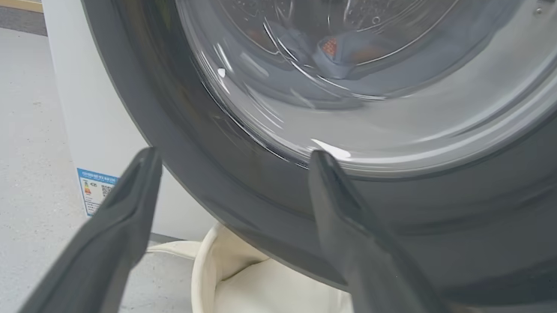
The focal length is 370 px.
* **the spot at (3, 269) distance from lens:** 531mm
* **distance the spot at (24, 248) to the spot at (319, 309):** 460mm
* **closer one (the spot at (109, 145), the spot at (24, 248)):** the spot at (109, 145)
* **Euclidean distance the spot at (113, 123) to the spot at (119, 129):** 11mm
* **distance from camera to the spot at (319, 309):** 466mm
